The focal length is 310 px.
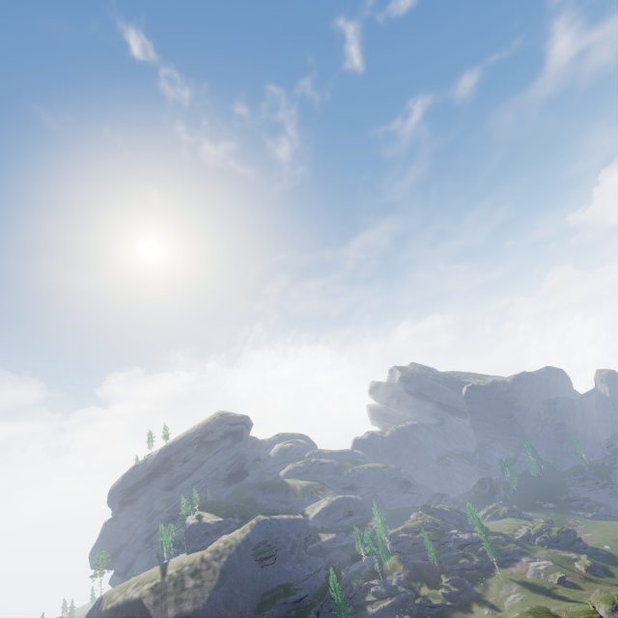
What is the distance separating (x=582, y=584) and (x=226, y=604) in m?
88.2

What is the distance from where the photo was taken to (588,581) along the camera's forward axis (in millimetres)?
76750

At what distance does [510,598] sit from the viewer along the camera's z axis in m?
75.6

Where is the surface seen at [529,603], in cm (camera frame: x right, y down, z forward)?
(5110, 6832, 7156)

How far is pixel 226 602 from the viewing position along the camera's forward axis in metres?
79.1

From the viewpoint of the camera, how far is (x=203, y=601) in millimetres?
77438

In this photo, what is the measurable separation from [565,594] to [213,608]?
84494 mm

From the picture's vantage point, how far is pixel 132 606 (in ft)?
258

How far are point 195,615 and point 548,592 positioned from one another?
85.4 metres

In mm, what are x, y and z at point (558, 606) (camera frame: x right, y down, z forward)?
(54578, 65134, 67562)

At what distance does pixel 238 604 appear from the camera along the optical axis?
79688 millimetres

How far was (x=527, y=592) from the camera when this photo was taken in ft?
248

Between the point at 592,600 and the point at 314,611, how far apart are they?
207ft

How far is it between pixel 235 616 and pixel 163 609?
17.6 metres

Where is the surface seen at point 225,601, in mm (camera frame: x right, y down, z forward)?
(-21388, 74798, 79125)

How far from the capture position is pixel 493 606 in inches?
2948

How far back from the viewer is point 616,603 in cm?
4253
